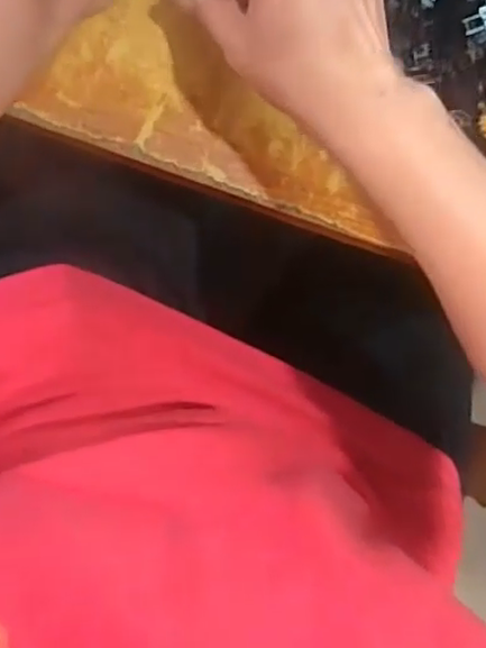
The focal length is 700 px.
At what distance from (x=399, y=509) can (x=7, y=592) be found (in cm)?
31.8

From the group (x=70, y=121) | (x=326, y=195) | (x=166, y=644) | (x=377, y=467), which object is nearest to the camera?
(x=166, y=644)

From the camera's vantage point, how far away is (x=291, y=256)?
2.403ft

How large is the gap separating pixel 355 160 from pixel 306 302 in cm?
42.2

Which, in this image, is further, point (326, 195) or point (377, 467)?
point (377, 467)

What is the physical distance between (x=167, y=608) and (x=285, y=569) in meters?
0.05

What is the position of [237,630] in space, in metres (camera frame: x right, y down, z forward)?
(-0.003, 0.100, 0.251)

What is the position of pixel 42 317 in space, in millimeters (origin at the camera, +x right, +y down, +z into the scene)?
(-123, -5, 423)

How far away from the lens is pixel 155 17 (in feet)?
1.23

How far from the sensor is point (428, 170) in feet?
1.00

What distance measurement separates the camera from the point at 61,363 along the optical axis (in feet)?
1.38

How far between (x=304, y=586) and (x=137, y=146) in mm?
231

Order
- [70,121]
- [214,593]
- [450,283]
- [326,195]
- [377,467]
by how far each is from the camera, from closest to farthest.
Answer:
1. [214,593]
2. [450,283]
3. [70,121]
4. [326,195]
5. [377,467]

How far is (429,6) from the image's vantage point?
1.270 feet

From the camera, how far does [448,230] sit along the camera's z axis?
0.31m

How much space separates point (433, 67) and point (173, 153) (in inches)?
6.25

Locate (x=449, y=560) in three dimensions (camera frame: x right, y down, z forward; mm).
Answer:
(137, 156, 517)

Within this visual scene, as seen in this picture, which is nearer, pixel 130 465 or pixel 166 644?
pixel 166 644

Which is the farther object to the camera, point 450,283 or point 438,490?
point 438,490

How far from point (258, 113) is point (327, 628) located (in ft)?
0.85

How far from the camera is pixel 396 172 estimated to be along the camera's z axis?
310 mm

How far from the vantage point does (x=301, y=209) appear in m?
0.40

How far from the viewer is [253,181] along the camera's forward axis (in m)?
0.39
